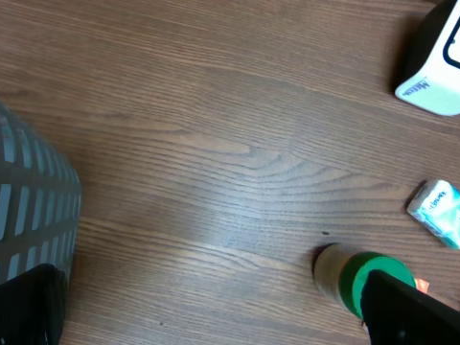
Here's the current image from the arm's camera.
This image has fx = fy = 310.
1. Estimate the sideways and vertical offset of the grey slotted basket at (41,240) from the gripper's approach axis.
Left: 11.3 cm, then down: 5.9 cm
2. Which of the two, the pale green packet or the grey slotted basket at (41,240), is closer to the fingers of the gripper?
The grey slotted basket
